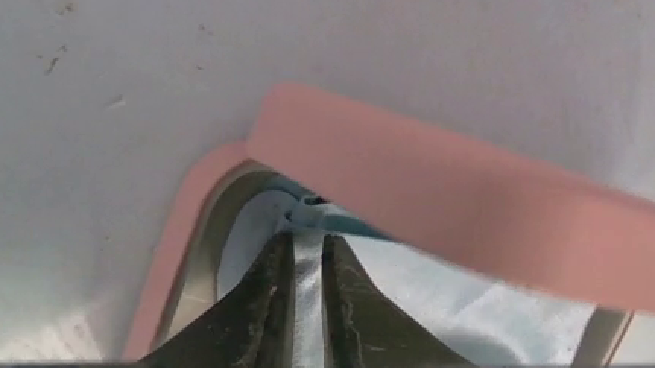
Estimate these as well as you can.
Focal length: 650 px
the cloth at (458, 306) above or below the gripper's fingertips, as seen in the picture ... Below.
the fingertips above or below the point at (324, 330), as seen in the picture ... Above.
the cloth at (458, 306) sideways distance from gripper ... Right 43mm.
